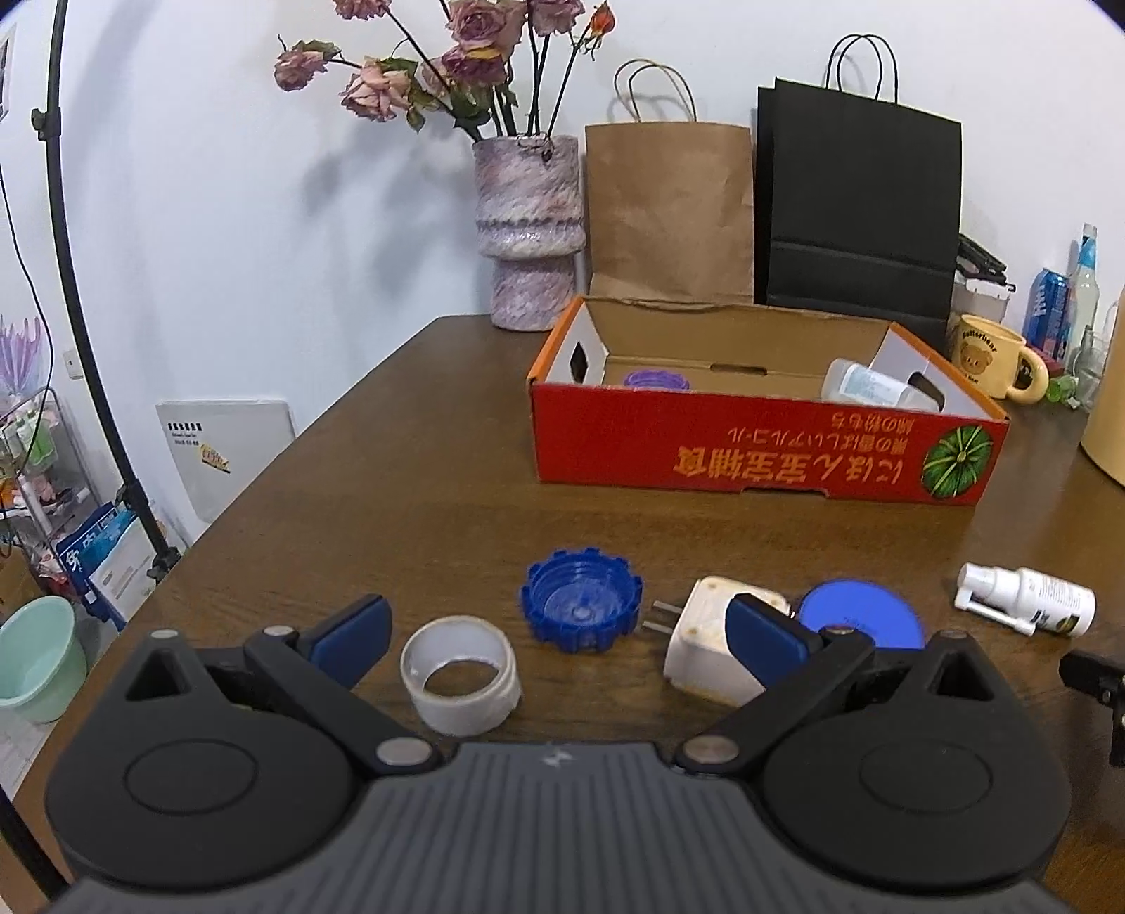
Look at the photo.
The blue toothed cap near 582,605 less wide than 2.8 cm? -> No
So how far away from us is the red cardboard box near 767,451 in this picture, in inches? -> Approximately 11.9 in
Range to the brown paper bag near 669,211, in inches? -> Approximately 22.6 in
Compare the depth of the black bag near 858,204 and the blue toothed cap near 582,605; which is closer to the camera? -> The blue toothed cap
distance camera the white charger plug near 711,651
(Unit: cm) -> Approximately 18.5 cm
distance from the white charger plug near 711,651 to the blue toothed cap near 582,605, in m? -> Approximately 0.072 m
